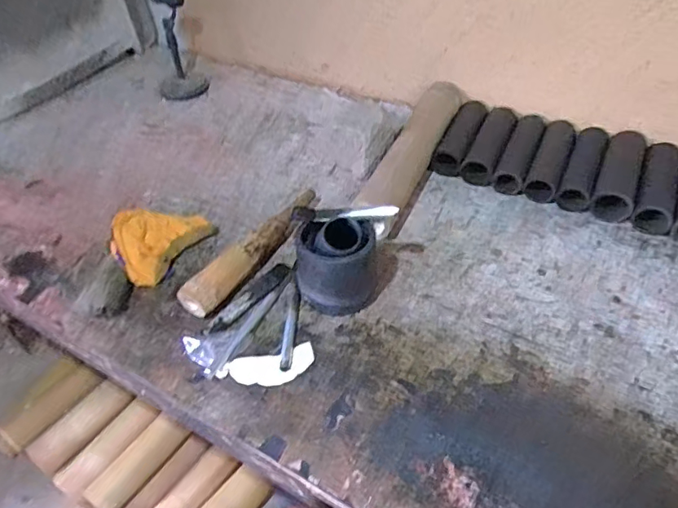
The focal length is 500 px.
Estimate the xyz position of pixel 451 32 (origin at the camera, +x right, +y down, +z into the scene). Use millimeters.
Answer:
(203, -400, 906)

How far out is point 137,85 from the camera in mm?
1147

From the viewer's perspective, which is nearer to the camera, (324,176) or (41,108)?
(324,176)

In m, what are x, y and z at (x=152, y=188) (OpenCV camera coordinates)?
(-0.334, -0.117, 0.908)

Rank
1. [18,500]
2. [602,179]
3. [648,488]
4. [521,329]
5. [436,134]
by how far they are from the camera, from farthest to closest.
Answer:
[18,500], [436,134], [602,179], [521,329], [648,488]

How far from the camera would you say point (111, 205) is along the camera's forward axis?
2.897 feet

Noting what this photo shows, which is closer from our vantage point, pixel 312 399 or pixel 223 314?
pixel 312 399

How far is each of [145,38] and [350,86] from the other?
1.896 ft

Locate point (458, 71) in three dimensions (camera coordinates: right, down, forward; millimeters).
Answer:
(223, -340, 935)

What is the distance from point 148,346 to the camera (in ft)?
2.157

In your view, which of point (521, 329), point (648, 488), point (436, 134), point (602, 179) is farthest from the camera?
point (436, 134)

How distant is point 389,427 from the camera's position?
56.0 centimetres

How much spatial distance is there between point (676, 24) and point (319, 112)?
628mm

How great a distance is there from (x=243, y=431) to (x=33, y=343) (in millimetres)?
940

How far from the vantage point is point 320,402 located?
58.7cm

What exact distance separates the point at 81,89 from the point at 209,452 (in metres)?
0.819

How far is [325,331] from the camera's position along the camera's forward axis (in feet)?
2.154

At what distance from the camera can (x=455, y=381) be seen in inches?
23.66

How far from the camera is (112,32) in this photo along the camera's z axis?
1.222 meters

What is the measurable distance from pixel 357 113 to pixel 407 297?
392 millimetres

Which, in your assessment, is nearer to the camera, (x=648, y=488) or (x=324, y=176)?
(x=648, y=488)

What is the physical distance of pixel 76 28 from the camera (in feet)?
3.774

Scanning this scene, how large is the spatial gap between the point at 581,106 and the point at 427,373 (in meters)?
0.564
